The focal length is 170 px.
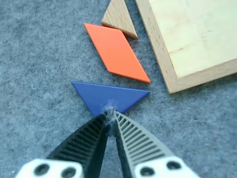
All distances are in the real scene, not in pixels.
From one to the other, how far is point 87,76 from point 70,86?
0.02m

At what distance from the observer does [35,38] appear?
16.2 centimetres

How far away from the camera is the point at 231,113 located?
123 millimetres

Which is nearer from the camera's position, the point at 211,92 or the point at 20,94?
the point at 211,92

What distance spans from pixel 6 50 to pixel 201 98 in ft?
0.61

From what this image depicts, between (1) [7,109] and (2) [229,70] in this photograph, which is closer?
(2) [229,70]

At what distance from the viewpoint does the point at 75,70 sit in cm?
15.1

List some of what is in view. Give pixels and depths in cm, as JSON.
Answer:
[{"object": "tray", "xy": [159, 48], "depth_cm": 13.0}, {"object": "wooden triangle", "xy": [118, 16], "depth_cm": 13.7}, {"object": "orange parallelogram", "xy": [116, 53], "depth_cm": 13.5}, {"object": "dark blue triangle", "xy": [109, 96], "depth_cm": 13.3}]

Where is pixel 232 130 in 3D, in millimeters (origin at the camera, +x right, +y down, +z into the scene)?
(83, 30, 121)

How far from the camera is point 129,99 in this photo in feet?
0.43

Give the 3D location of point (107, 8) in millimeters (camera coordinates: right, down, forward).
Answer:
(-9, -67, 140)

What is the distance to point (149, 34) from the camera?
0.13 meters

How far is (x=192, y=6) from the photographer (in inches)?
5.21

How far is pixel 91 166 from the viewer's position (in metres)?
0.08

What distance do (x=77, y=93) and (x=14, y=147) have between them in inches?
3.09

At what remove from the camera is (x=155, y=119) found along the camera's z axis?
133 millimetres

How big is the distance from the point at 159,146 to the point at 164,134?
0.05 meters
